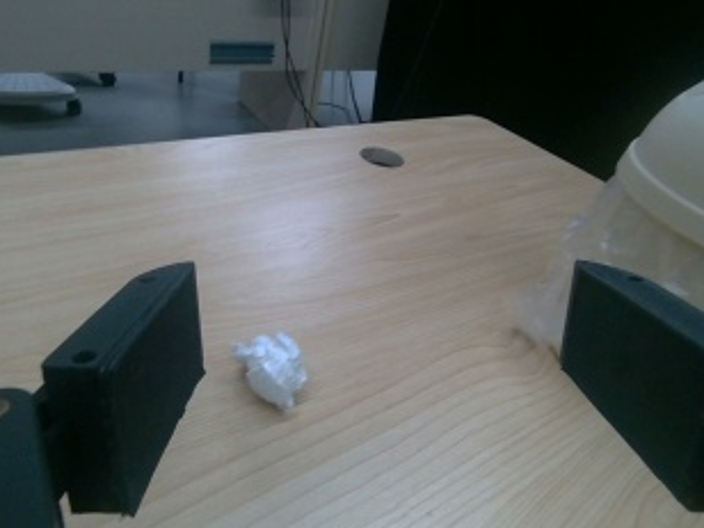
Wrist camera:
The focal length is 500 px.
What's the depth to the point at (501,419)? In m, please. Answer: It's about 0.285 m away.
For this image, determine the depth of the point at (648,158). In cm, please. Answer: Somewhere near 26.9 cm.
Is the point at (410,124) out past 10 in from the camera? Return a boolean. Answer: True
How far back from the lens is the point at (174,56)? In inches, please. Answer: Around 57.5 in.
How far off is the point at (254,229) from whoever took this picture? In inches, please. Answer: It's 15.4 in away.
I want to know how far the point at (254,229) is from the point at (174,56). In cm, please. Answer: Around 130.8 cm.
